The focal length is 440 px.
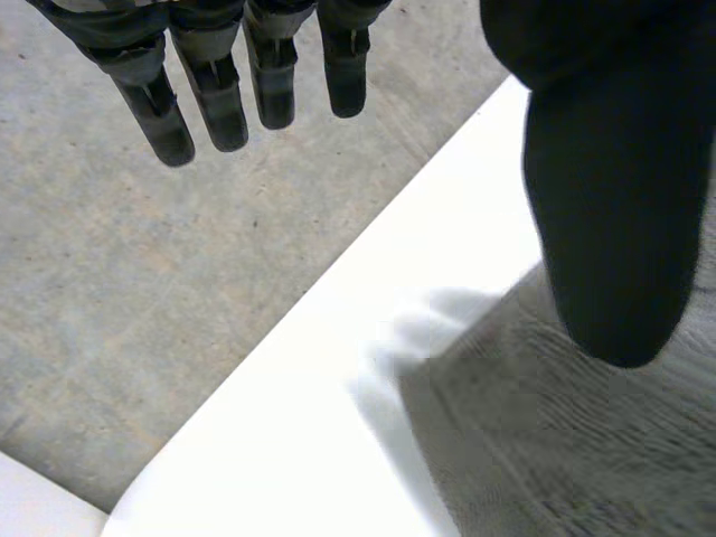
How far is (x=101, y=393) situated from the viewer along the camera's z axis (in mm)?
487

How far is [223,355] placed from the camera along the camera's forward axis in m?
0.518

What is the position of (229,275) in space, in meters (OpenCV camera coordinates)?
(-0.150, 0.004, 0.509)

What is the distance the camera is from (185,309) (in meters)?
0.500

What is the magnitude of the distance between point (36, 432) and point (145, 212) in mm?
269

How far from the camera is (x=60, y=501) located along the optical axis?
457 mm

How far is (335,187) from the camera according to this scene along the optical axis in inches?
20.83

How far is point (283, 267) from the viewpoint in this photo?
52.4 cm

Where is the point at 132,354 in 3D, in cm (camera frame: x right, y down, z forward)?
(-25.5, 9.2, 49.1)

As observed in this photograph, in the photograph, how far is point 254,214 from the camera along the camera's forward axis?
0.508 meters

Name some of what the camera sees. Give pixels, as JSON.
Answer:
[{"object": "towel", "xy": [583, 446]}]

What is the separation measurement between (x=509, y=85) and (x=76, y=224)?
526 mm

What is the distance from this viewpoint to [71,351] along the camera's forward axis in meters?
0.473

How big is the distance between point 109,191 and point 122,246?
59 millimetres

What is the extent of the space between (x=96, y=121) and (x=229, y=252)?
19.0 centimetres
